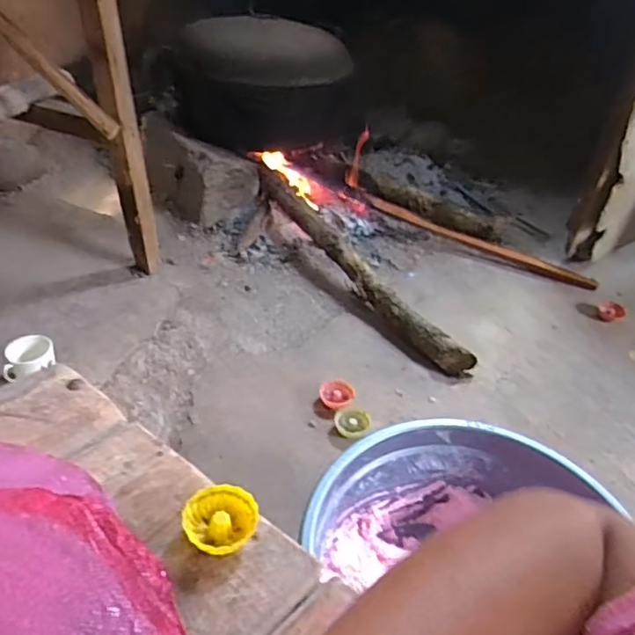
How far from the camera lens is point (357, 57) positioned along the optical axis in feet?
6.451

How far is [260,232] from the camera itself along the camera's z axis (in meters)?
1.563

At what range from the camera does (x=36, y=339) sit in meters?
1.055

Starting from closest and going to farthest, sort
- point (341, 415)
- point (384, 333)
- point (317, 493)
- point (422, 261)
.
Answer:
point (317, 493), point (341, 415), point (384, 333), point (422, 261)

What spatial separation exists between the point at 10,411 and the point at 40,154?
141.5 cm

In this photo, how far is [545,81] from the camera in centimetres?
162.4

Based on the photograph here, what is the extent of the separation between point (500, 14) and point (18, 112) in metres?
1.331

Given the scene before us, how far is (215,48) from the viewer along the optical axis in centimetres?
161.6

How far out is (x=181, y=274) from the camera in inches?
55.58

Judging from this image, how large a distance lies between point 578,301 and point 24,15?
1.778 meters

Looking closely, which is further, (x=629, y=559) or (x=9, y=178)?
(x=9, y=178)

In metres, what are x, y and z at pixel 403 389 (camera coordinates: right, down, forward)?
(0.166, 0.139, 1.127)

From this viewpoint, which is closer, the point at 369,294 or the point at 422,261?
the point at 369,294

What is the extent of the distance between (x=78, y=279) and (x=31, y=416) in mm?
823

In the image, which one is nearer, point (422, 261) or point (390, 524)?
point (390, 524)

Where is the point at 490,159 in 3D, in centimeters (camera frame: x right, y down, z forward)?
(58.1, -53.0, 195.5)

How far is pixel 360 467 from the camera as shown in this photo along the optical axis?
0.774 metres

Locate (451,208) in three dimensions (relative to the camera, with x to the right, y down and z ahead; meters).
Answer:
(0.363, -0.294, 1.576)

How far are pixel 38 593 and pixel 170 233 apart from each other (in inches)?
48.47

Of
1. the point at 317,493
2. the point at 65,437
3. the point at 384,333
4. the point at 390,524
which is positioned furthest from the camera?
the point at 384,333

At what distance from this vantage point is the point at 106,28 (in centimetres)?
104.7

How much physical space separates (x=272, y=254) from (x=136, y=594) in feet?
3.657

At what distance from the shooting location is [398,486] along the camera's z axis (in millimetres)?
852
